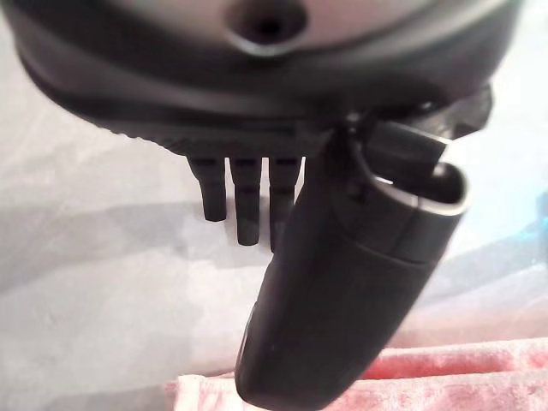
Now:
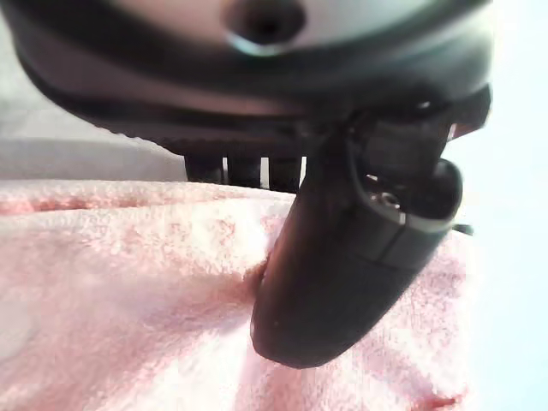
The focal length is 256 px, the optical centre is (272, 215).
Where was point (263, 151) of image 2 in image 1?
on the gripper
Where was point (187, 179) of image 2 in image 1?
moved
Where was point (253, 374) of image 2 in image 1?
out of view
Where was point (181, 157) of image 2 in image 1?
moved
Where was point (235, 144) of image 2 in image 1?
on the gripper
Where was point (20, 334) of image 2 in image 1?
out of view
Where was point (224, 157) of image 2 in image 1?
on the gripper
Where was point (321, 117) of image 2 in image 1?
on the gripper
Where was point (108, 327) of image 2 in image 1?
out of view
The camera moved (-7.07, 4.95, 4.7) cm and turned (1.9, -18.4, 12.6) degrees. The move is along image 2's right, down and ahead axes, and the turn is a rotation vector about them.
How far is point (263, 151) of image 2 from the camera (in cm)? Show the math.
In image 1: it moves with the camera, so can't triangulate
Depth ≈ 6.4 cm
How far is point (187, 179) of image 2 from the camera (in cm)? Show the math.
In image 1: it moved, so can't triangulate
Depth ≈ 5.2 cm
